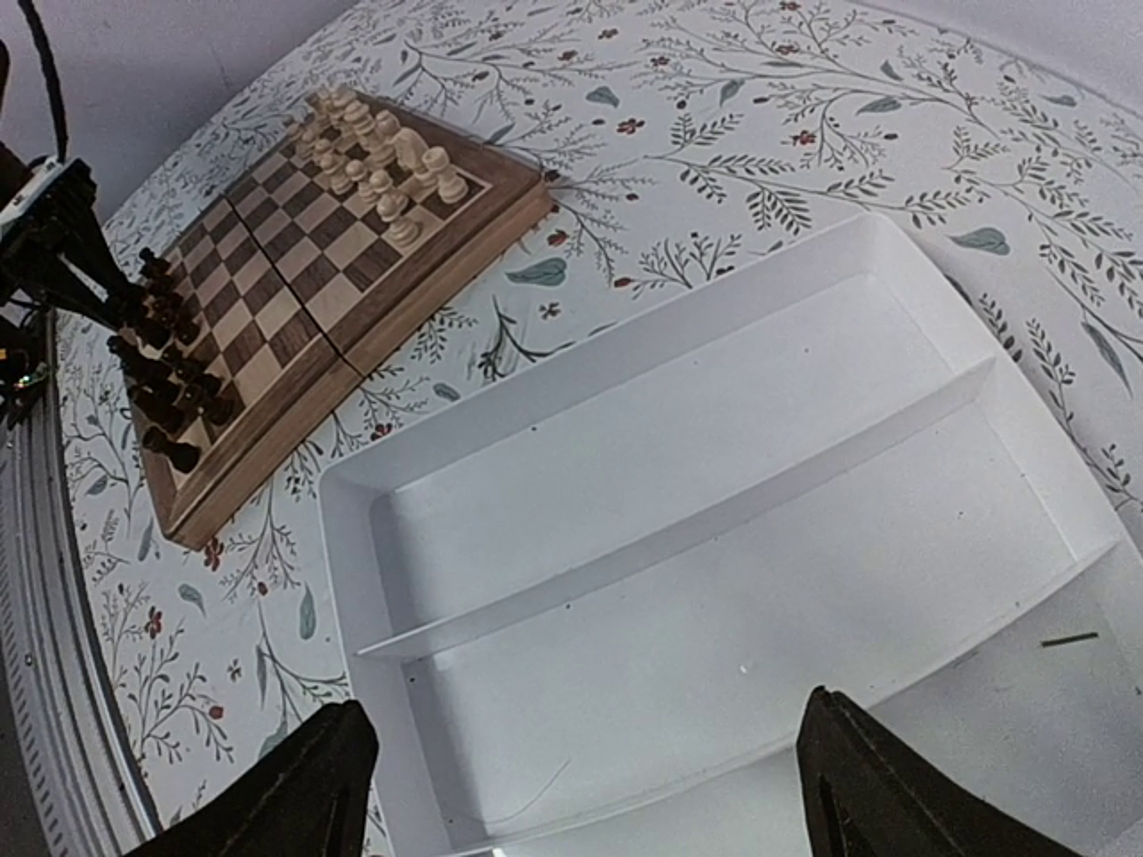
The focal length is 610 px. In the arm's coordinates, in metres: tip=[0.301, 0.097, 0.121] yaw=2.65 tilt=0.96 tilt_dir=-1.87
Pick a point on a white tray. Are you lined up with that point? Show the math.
White tray: at (792, 482)
Spot straight below the gripper: (672, 727)
Offset right in the picture ≈ 0.050 m
Offset up in the picture ≈ 0.080 m
Picture right, in the arm's axes = (cos(yaw), sin(yaw)) = (cos(2.65), sin(2.65)) = (-0.882, 0.472)
Picture up, in the arm's axes = (-sin(yaw), cos(yaw)) = (-0.472, -0.882)
Move = offset right × picture right + offset up × picture up = 0.050 × (-0.882, 0.472) + 0.080 × (-0.472, -0.882) = (-0.082, -0.047) m
Target = tip + move = (0.301, 0.097) + (-0.082, -0.047) = (0.219, 0.050) m
Distance to move = √((-0.082)² + (-0.047)²) = 0.095 m
Lined up (within 0.02 m)? 0.095 ≥ 0.02, so no
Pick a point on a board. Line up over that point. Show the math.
Board: at (299, 293)
Spot straight below the gripper: (672, 727)
Offset right in the picture ≈ -0.190 m
Offset up in the picture ≈ 0.225 m
Picture right, in the arm's axes = (cos(yaw), sin(yaw)) = (cos(2.65), sin(2.65)) = (-0.882, 0.472)
Picture up, in the arm's axes = (-sin(yaw), cos(yaw)) = (-0.472, -0.882)
Move = offset right × picture right + offset up × picture up = -0.190 × (-0.882, 0.472) + 0.225 × (-0.472, -0.882) = (0.061, -0.288) m
Target = tip + move = (0.301, 0.097) + (0.061, -0.288) = (0.362, -0.191) m
Distance to move = √(0.061² + (-0.288)²) = 0.294 m
Lined up before moving (within 0.02 m)? 0.294 ≥ 0.02, so no
